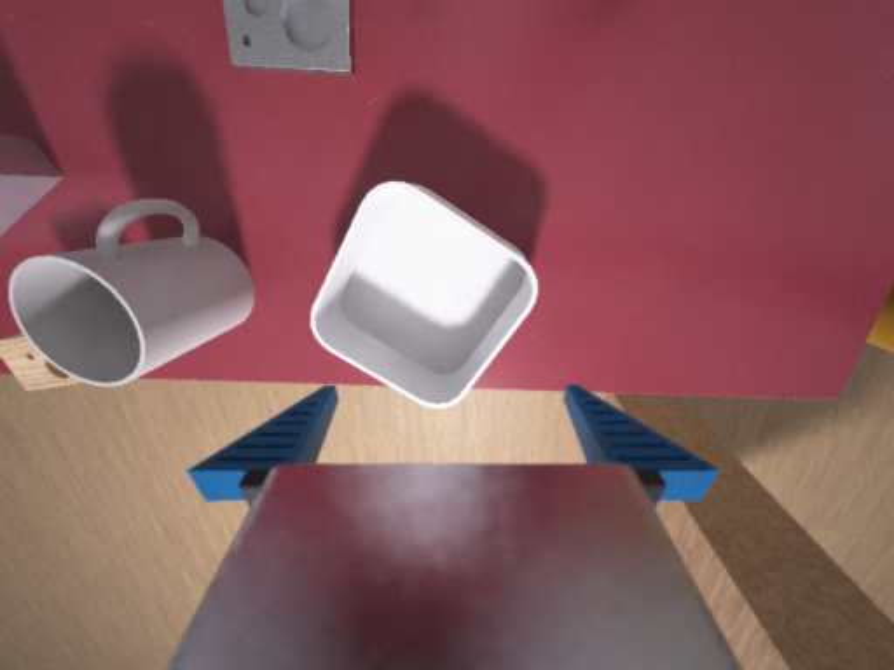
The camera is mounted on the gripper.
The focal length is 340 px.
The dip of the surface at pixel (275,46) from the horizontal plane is 0°.
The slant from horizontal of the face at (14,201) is 90°.
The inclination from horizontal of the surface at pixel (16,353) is 0°.
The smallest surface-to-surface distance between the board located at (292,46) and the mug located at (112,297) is 10.5 cm.
